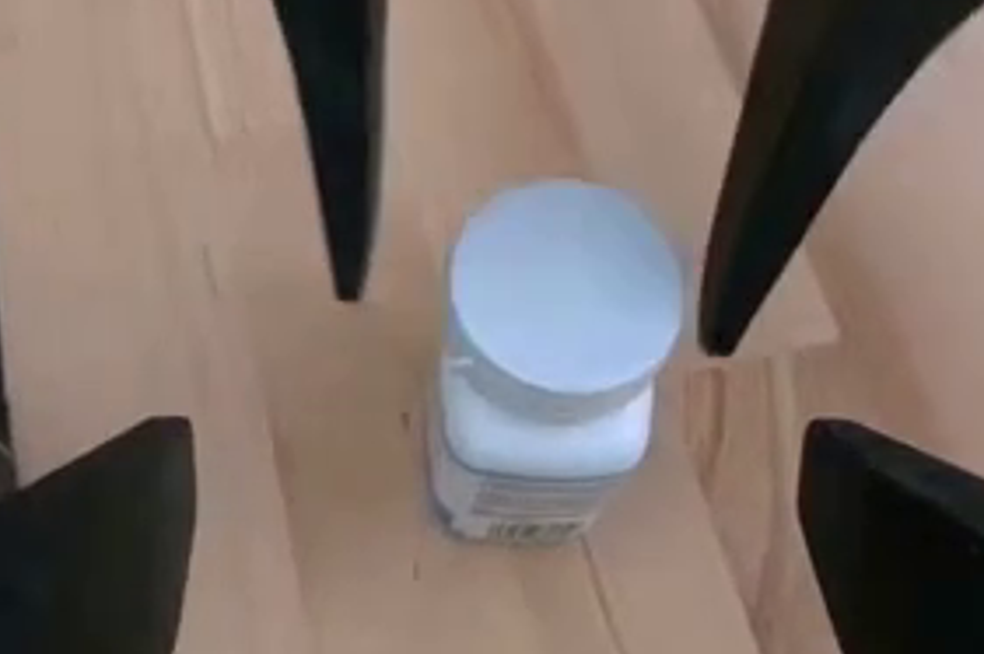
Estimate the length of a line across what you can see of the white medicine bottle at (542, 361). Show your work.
True size ≈ 3.3 cm
Edge pixels: (446, 351), (651, 374)
Apparent size = sqrt((651 - 446)^2 + (374 - 351)^2) = 206 px
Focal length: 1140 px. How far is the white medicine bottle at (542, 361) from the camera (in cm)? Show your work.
Depth = focal length * true size / apparent size = 1140 * 3.3 / 206 = 18.3 cm
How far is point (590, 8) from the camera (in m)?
0.315
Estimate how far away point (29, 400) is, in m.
0.258
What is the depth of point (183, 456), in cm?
10.0
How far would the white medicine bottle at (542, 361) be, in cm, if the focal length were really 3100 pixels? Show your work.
Depth = focal length * true size / apparent size = 3100 * 3.3 / 206 = 49.7 cm
